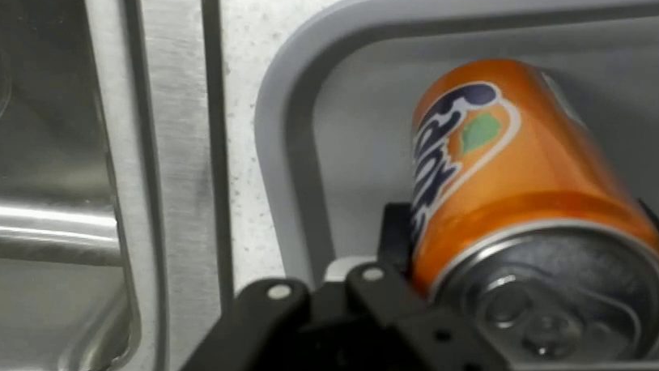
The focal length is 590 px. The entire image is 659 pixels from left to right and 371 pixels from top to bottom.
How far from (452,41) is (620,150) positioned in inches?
3.32

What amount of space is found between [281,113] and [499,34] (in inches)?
3.42

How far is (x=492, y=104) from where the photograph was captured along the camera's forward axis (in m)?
0.163

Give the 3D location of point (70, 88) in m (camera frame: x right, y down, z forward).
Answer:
(-0.162, -0.062, 0.397)

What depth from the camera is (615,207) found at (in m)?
0.121

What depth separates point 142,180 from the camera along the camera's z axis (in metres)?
0.267

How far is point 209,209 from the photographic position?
26.6 centimetres

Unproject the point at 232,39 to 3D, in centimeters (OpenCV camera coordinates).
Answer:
(-3.6, -5.6, 22.9)

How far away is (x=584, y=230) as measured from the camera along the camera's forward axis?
117 mm

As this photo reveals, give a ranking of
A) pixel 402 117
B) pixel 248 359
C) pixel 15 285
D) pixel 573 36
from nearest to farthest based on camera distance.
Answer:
1. pixel 248 359
2. pixel 573 36
3. pixel 402 117
4. pixel 15 285

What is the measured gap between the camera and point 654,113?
22.1 centimetres

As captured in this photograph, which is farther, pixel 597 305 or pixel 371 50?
pixel 371 50

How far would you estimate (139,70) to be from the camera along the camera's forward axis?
0.786ft

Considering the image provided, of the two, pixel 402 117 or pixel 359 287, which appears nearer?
pixel 359 287

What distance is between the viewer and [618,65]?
0.699 ft

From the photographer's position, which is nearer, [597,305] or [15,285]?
[597,305]

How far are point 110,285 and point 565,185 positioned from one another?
0.341 metres

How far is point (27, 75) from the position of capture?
0.401m

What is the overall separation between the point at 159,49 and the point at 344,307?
0.491 ft

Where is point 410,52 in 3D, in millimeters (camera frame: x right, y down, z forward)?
(31, -51, 221)

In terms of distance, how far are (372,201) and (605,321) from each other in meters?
0.140

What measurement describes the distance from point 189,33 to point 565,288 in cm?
16.6

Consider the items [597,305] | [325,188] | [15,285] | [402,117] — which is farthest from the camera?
[15,285]
